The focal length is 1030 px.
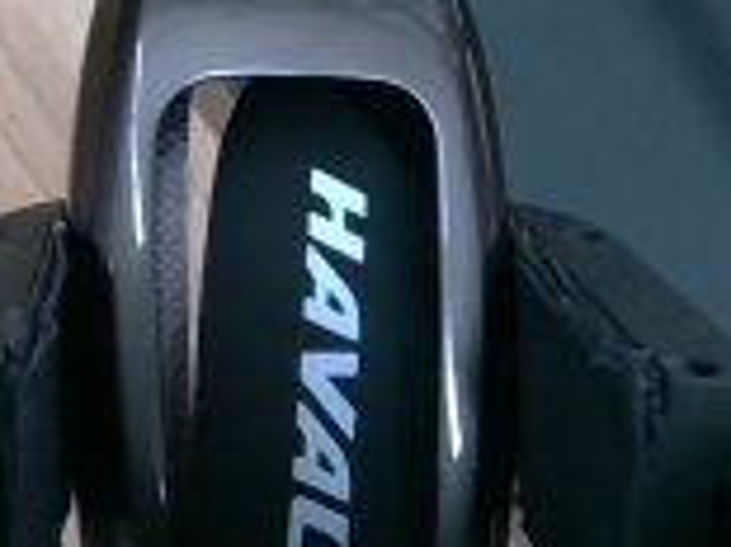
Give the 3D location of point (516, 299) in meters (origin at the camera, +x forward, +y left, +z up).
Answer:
(0.089, -0.012, -0.002)

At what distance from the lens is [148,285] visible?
3.20 inches

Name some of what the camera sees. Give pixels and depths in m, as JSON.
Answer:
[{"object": "tray", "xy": [714, 44], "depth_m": 0.231}, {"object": "glossy dark car key fob", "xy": [285, 346], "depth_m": 0.083}]

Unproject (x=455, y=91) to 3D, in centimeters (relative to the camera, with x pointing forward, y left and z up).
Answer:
(8.3, -0.7, 1.4)

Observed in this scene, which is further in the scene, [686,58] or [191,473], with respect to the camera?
[686,58]

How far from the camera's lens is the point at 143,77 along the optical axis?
79 millimetres

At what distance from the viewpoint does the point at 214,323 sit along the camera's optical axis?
0.08 meters

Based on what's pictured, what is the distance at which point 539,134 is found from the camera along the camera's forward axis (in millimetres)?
226

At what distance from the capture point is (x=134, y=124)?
0.08 meters

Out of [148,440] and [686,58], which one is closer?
[148,440]

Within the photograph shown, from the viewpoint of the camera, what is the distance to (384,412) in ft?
0.28

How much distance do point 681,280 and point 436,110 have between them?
160mm

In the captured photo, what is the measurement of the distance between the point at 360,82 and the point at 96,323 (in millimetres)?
29

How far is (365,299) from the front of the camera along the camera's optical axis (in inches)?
3.30

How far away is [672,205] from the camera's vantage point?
0.23 metres

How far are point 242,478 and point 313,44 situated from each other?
1.39 inches
